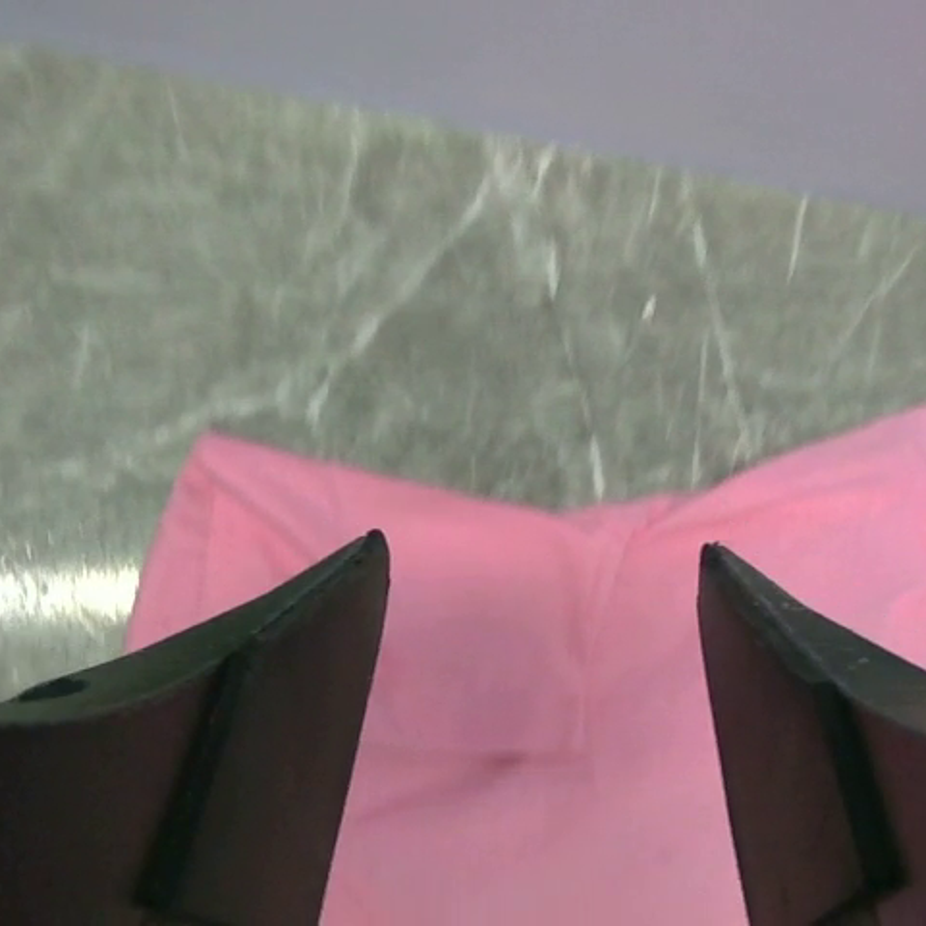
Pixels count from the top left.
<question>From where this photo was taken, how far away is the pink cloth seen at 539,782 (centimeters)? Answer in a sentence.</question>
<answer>The pink cloth seen at 539,782 sits about 35.9 cm away.</answer>
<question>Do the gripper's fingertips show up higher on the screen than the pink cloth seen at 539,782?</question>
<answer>Yes.</answer>
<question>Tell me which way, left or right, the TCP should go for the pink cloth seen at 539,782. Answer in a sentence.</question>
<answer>That's left.</answer>
